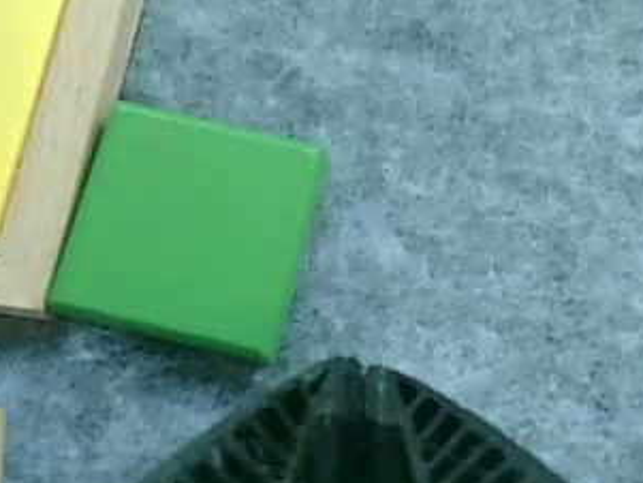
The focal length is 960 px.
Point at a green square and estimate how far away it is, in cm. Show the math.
Pixel: (191, 227)
Endpoints: (78, 204), (305, 257)
Size in the image = √((305 − 78)² + (257 − 204)²) = 233 px
Actual size ≈ 3.6 cm
Depth = focal length × actual size / size in the image = 960 × 3.6 / 233 = 14.8 cm
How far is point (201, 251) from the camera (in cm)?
15.0
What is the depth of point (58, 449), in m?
0.148
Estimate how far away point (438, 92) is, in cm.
17.0
